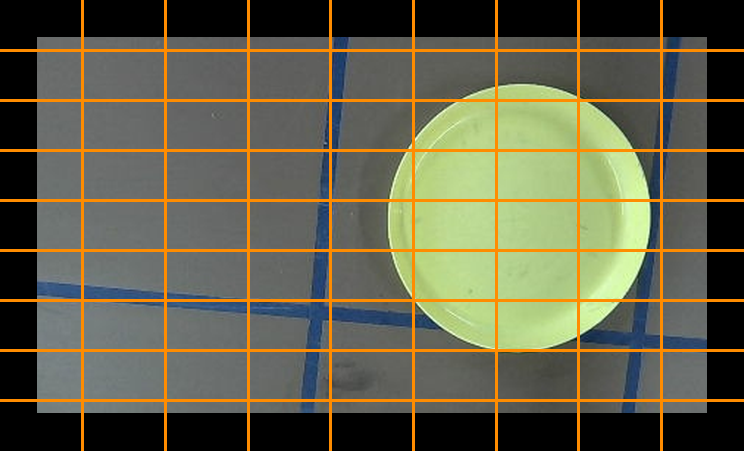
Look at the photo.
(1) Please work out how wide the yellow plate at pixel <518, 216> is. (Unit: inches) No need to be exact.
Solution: I'd estimate 7 inches.
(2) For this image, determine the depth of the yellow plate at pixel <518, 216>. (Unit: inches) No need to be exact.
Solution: The depth is 19 inches.
